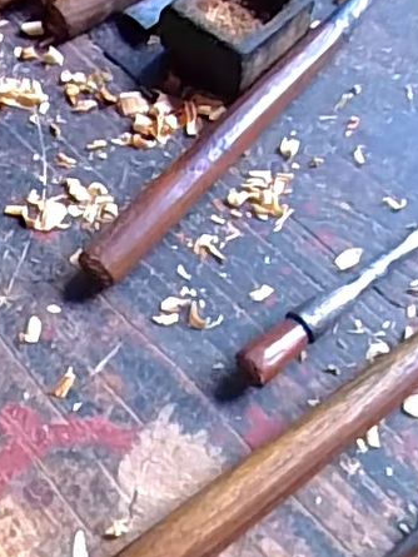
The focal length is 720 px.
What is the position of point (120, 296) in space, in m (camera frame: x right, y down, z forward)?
(-0.033, 0.006, 0.265)

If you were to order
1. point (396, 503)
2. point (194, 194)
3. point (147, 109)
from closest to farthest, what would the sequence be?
point (396, 503) < point (194, 194) < point (147, 109)

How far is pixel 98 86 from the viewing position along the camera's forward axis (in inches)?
12.20

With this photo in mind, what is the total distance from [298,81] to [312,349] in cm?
11.6

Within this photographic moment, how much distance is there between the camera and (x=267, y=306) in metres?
0.266

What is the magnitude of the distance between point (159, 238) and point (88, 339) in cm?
4.8

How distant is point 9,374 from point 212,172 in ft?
0.354

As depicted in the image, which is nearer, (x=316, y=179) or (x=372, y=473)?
(x=372, y=473)

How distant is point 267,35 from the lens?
0.952 ft

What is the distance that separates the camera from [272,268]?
27.4 cm

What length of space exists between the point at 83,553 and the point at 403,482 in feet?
0.344

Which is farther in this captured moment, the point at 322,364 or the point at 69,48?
the point at 69,48

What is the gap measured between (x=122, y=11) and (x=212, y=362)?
0.564 feet

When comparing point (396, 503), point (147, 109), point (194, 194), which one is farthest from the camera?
point (147, 109)

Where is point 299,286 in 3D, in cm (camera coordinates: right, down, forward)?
(3.3, 0.3, 27.1)

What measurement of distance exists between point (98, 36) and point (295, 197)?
122 mm

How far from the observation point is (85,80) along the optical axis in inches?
12.25

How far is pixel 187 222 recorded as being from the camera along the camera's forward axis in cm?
28.1

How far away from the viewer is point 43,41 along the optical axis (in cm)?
32.1

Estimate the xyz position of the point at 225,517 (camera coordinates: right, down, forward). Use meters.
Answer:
(0.004, 0.070, 0.213)

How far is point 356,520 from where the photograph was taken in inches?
9.21

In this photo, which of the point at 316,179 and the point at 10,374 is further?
the point at 316,179

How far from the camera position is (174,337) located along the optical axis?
259mm
